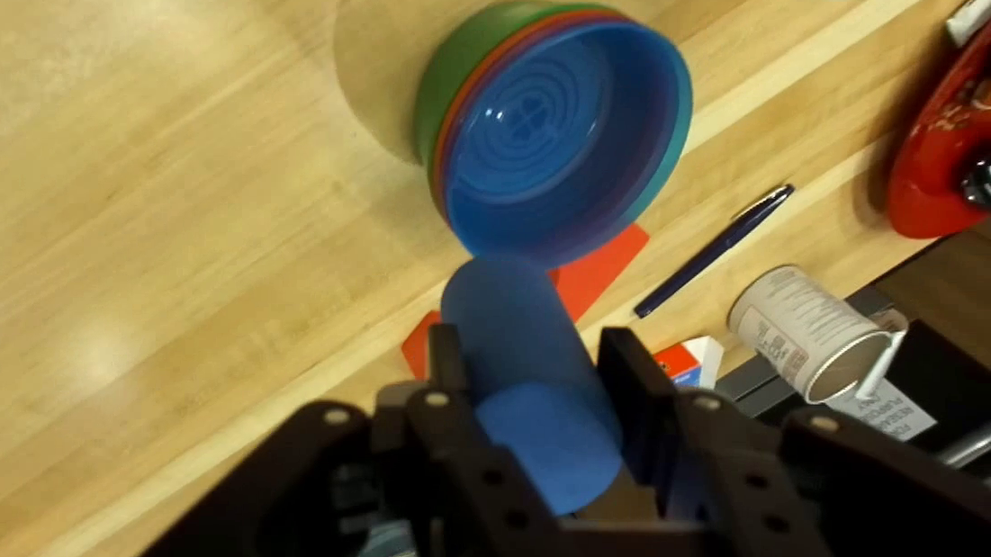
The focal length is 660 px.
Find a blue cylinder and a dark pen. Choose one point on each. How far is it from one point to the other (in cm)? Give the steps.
Blue cylinder: at (528, 334), depth ≈ 15.6 cm
Dark pen: at (715, 251), depth ≈ 48.5 cm
Offset across the image ≈ 19.8 cm
Depth offset = 48.5 - 15.6 = 32.9 cm
Distance = √(offset across the image² + depth offset²) = √(19.8² + 32.9²) = 38.4 cm
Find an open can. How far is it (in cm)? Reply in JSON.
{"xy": [803, 334], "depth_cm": 51.4}
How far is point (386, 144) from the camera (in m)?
0.325
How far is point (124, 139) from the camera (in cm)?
27.5
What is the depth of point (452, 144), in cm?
26.3
